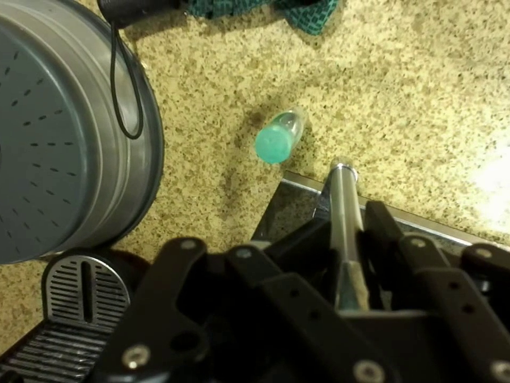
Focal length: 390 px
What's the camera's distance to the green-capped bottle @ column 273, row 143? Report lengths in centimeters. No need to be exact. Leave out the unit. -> 24
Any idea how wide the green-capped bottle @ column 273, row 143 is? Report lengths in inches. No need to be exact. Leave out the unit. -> 1
